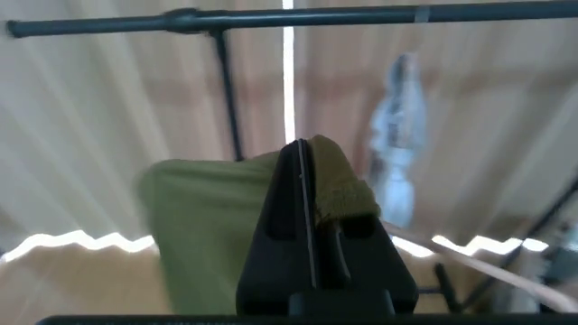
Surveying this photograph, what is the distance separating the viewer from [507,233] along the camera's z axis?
1.113m

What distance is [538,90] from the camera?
2.262 feet

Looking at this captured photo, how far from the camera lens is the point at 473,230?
1104mm

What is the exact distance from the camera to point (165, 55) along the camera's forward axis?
2.186 feet

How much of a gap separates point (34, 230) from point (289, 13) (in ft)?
4.789

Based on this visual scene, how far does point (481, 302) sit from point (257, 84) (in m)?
1.073

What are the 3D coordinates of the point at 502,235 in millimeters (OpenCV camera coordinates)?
(839, 286, 1119)

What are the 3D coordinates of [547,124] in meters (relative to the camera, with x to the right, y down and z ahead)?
(0.685, -0.099, 0.756)

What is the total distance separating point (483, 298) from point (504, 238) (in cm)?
27.8

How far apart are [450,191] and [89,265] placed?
4.871ft

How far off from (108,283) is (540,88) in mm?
1611

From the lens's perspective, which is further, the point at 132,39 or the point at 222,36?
the point at 132,39

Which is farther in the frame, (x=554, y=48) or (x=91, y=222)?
(x=91, y=222)

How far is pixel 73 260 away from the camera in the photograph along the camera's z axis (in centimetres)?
128.2

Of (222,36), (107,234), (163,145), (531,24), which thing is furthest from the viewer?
(107,234)

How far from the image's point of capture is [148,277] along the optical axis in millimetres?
1213

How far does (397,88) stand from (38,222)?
1.451 metres

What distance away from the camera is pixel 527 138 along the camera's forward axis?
0.791 meters

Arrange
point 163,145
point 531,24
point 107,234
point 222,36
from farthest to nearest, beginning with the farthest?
1. point 107,234
2. point 163,145
3. point 531,24
4. point 222,36

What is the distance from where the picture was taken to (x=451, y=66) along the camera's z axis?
0.654 meters

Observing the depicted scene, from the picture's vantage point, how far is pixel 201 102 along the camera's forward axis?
74.7cm

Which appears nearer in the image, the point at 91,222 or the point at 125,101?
the point at 125,101

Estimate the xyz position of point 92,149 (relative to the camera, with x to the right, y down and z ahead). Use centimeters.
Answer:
(-59.0, -3.8, 87.3)
